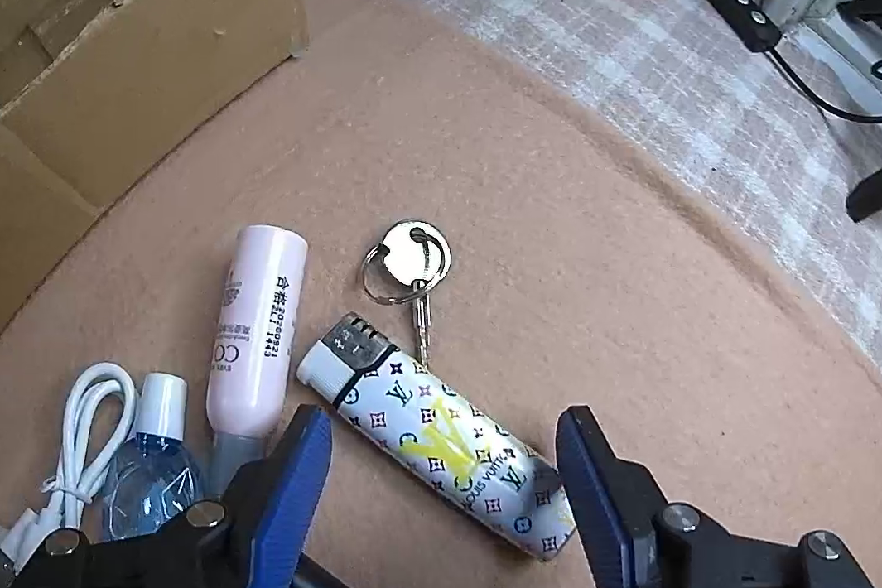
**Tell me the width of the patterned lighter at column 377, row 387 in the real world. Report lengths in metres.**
0.023 metres.

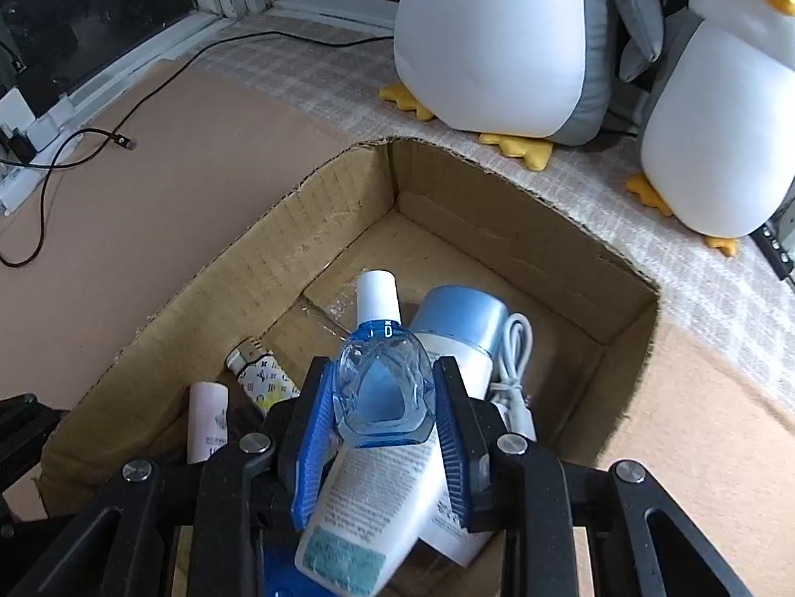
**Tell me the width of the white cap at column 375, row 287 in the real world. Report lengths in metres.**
0.013 metres.

